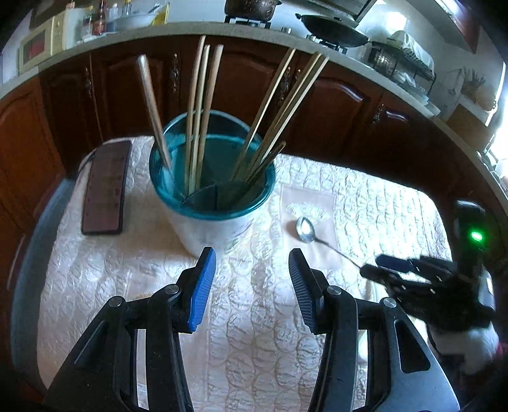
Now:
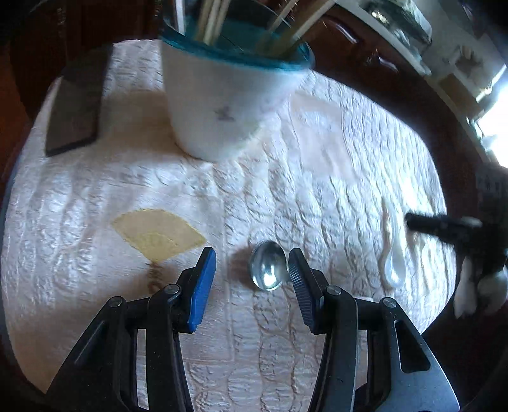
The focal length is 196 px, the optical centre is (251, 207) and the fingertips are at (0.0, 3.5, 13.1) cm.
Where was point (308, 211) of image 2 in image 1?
[281, 302]
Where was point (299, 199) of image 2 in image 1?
[275, 291]
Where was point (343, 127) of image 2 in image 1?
[335, 213]
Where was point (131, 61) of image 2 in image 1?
[146, 163]
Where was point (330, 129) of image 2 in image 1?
[321, 218]
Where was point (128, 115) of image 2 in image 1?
[145, 215]
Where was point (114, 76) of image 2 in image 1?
[133, 176]
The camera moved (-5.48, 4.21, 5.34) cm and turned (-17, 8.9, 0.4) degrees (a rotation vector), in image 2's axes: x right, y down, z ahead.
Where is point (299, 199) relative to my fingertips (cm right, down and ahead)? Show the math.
Match in image 1: (275, 291)
Lens distortion: small
Without the rotation = (275, 291) rotated by (17, -8.9, -0.4) degrees = (244, 228)
Shift in x = 244 - 299 = -55 px
Pixels from centre = 244 - 251 = -7 px
Depth = (focal length * move right - pixels from centre * move ahead) / shift = (196 * (-5.48) - (-7) * 5.34) / (-55) = (-1074.08 - (-37.38)) / (-55) = -1036.7 / (-55) = 18.8 cm
Right of the camera = (x - centre x) * depth / focal length = (299 - 251) * 18.8 / 196 = 4.6 cm
Down from the camera = (y - centre y) * depth / focal length = (199 - 207) * 18.8 / 196 = -0.8 cm
Offset = (right, down, depth) - fingertips = (4.6, -0.8, 18.8) - (0.0, 3.5, 13.1) = (4.6, -4.3, 5.7) cm
Is that point where the fingertips would close? no
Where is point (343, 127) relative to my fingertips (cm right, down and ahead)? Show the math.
Match in image 1: (335, 213)
Lens distortion: too large to triangulate
Estimated depth ~ 27.2 cm
Right of the camera ~ 14.9 cm
Down from the camera ~ -13.0 cm
Offset = (right, down, depth) - fingertips = (14.9, -13.0, 27.2) - (0.0, 3.5, 13.1) = (14.9, -16.5, 14.1) cm
Is that point where the fingertips would close? no
